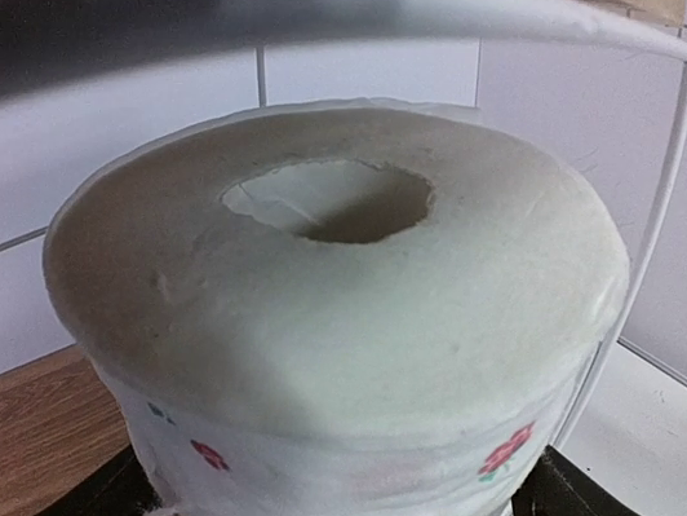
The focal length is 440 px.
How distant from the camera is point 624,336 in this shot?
1.858 feet

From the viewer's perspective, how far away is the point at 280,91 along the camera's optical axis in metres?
0.467

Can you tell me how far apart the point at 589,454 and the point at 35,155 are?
2.123 ft

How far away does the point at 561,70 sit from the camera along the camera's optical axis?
0.527 m

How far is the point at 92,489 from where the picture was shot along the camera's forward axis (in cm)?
6.7

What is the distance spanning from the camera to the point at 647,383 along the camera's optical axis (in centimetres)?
46.9

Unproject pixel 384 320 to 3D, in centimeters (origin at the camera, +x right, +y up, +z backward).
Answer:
(0.5, -0.8, -5.8)

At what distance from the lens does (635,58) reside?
0.431 m

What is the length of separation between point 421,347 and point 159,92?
43.0 cm

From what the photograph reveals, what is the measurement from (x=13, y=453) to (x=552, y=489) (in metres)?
0.205

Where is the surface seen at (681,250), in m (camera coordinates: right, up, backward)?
(0.444, 0.006, -0.462)

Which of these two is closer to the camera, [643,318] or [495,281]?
[495,281]

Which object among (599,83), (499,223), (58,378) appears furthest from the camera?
(599,83)

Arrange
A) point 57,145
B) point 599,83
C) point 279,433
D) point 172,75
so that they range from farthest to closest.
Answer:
point 599,83 → point 172,75 → point 57,145 → point 279,433

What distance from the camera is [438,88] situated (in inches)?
24.00

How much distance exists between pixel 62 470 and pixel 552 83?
2.201 ft

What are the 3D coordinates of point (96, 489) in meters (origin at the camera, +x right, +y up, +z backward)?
(-0.047, -0.045, -0.067)

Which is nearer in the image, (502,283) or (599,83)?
(502,283)

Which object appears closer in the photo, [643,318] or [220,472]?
[220,472]

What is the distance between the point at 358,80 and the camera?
521 mm

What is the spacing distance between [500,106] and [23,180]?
651 mm

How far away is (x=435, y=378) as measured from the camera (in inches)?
2.00

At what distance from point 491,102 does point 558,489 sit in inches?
26.59
